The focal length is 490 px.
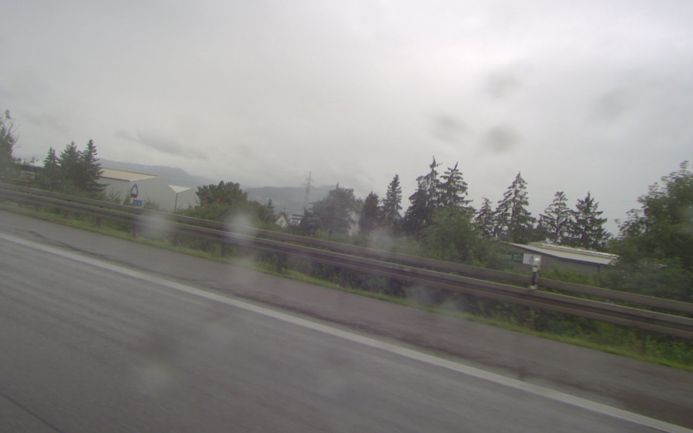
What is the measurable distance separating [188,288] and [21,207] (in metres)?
15.0

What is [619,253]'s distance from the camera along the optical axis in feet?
54.4

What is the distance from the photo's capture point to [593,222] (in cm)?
7171

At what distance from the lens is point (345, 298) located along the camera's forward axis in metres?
9.15

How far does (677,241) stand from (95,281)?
13884 millimetres

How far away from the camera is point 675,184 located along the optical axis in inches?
542

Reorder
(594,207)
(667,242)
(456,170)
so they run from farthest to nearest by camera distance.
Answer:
(594,207) > (456,170) > (667,242)

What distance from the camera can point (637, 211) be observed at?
1631 centimetres

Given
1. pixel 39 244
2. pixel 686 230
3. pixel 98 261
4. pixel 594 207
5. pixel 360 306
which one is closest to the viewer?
pixel 360 306

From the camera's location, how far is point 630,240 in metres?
14.4

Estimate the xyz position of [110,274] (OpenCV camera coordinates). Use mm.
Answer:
(-4049, 952, 8438)

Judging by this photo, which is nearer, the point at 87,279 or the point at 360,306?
the point at 87,279

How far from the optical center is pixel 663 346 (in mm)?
13150

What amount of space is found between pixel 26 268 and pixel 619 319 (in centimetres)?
958

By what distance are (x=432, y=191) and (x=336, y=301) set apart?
208 feet

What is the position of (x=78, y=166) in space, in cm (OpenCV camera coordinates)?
(-3730, -673, 6866)

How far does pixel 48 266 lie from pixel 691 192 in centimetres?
1576

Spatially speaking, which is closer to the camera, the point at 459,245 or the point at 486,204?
the point at 459,245

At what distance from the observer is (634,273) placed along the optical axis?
14572mm

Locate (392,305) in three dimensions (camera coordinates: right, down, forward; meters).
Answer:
(0.87, 1.63, 9.14)

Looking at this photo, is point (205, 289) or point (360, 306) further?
point (360, 306)

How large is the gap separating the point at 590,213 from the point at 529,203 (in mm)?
10577

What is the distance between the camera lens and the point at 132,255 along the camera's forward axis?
1118 centimetres
